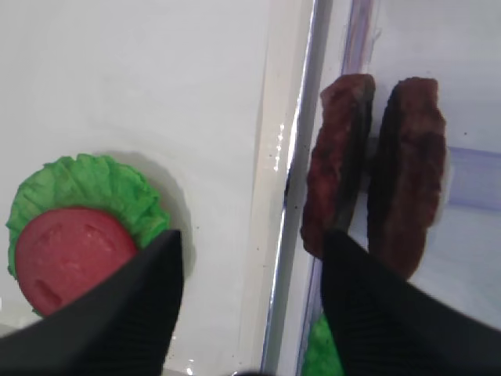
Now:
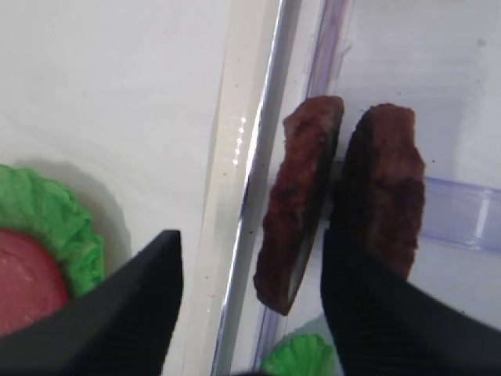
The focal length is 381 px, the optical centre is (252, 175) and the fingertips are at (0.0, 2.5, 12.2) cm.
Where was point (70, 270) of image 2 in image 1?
[142, 242]
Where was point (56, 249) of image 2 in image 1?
[130, 224]
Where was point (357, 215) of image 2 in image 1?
[388, 174]
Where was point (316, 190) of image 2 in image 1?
[352, 149]
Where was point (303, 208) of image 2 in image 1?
[341, 163]
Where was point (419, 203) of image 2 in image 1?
[440, 153]
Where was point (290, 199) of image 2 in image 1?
[329, 156]
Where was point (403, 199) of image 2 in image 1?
[426, 149]
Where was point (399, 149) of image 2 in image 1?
[422, 110]
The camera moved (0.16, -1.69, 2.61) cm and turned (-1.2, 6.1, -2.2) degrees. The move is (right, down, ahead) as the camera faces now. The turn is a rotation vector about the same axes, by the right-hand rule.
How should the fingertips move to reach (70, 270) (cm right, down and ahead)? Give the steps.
Match in image 1: (142, 242)
Lens distortion: small
Without the rotation = (142, 242) rotated by (1.2, -6.1, 2.2) degrees = (94, 231)
Shift in y = 231 − 270 = -39 px
Pixels from centre = 231 − 175 = 56 px
Depth = (focal length × move down − pixels from centre × move ahead) ÷ shift = (381 × (-1.69) − 56 × 2.61) ÷ (-39) = (-643.89 − 146.16) ÷ (-39) = -790.05 ÷ (-39) = 20.3 cm
Right of the camera = (x − centre x) × depth ÷ focal length = (70 − 252) × 20.3 ÷ 381 = -9.7 cm
Down from the camera = (y − centre y) × depth ÷ focal length = (270 − 175) × 20.3 ÷ 381 = 5.1 cm
From the fingertips = (right, down, depth) − fingertips = (-9.7, 5.1, 20.3) − (0.0, 2.5, 12.2) = (-9.7, 2.6, 8.1) cm
Would the fingertips close on that exact spot? no
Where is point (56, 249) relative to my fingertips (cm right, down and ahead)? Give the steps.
Match in image 1: (130, 224)
Lens distortion: small
Without the rotation = (130, 224) rotated by (1.2, -6.1, 2.2) degrees = (82, 212)
Shift in y = 212 − 249 = -37 px
Pixels from centre = 212 − 175 = 37 px
Depth = (focal length × move down − pixels from centre × move ahead) ÷ shift = (381 × (-1.69) − 37 × 2.61) ÷ (-37) = (-643.89 − 96.57) ÷ (-37) = -740.46 ÷ (-37) = 20.0 cm
Right of the camera = (x − centre x) × depth ÷ focal length = (56 − 252) × 20.0 ÷ 381 = -10.3 cm
Down from the camera = (y − centre y) × depth ÷ focal length = (249 − 175) × 20.0 ÷ 381 = 3.9 cm
From the fingertips = (right, down, depth) − fingertips = (-10.3, 3.9, 20.0) − (0.0, 2.5, 12.2) = (-10.3, 1.4, 7.8) cm
Would the fingertips close on that exact spot? no
